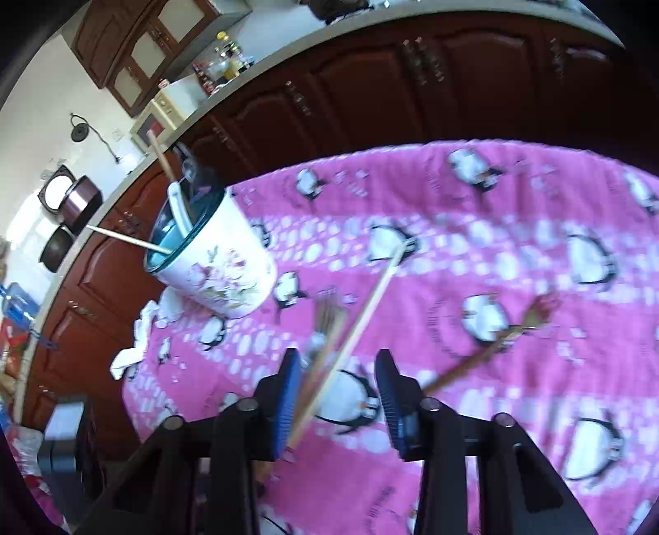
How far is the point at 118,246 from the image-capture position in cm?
80.9

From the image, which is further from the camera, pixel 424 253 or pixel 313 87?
pixel 313 87

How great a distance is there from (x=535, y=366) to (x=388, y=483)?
119 mm

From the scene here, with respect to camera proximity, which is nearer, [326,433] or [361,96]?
[326,433]

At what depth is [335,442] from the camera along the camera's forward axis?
15.4 cm

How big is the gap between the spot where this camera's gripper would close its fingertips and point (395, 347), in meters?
0.065

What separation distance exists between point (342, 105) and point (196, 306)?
0.731 metres

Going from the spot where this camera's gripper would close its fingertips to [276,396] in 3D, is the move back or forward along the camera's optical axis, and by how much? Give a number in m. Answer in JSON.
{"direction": "back", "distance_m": 0.046}

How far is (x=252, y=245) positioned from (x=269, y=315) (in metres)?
0.075

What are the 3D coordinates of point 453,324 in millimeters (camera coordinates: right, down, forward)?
(87, 23, 166)

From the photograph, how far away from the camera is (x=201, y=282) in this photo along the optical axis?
0.705 ft

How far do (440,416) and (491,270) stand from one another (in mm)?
146

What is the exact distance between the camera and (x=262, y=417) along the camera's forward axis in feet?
0.237

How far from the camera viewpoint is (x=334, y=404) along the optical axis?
172 millimetres

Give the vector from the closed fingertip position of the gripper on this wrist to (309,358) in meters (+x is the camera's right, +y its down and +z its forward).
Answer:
(-0.020, 0.017, 0.073)

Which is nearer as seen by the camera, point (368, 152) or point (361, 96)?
point (368, 152)

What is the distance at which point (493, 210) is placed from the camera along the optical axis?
178 millimetres

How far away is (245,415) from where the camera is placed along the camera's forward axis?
0.232ft

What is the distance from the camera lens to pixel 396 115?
0.628 metres

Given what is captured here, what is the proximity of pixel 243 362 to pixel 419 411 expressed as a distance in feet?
0.652

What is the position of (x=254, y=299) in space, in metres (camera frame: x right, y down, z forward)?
(-0.084, 0.007, 0.266)

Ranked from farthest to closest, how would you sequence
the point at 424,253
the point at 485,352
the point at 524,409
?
1. the point at 424,253
2. the point at 485,352
3. the point at 524,409

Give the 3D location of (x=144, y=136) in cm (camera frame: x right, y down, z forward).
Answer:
(-119.0, -99.2, 104.8)

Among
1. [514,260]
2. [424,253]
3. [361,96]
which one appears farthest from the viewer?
[361,96]

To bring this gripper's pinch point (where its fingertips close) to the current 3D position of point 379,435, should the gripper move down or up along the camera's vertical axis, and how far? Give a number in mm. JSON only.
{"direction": "down", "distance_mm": 56}

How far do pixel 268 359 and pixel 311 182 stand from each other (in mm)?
209

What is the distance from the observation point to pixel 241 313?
26.9 cm
